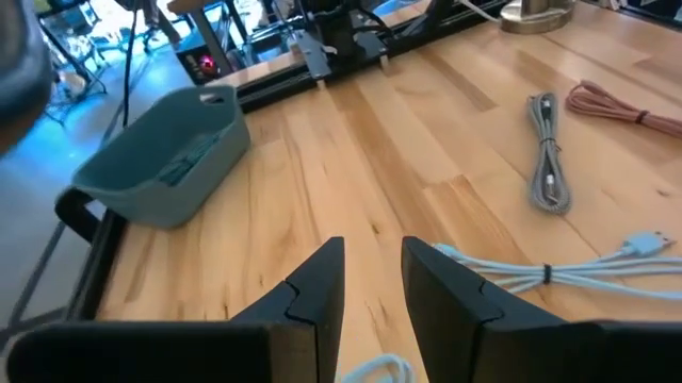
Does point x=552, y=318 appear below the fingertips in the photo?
yes
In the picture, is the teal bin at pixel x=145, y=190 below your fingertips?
no
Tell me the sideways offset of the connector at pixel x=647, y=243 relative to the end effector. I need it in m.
0.209 right
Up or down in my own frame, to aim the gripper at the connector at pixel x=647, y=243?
down
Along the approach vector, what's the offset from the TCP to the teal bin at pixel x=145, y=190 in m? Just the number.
0.244
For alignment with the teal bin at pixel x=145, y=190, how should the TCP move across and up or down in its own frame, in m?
0.220 left, 0.064 down
